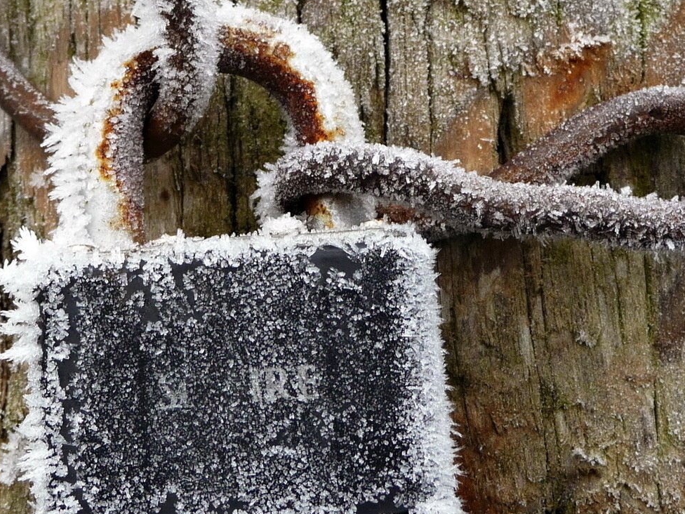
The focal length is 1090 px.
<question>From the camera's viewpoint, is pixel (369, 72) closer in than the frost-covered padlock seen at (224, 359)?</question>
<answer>No.</answer>
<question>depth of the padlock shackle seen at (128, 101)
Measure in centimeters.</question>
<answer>14.4</answer>
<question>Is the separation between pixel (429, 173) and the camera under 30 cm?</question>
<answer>Yes.</answer>
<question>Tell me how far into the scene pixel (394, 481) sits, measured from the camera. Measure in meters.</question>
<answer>0.129</answer>
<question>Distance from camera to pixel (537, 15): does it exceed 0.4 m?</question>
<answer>No.</answer>
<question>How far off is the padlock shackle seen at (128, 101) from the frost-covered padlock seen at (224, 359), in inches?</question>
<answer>1.5</answer>
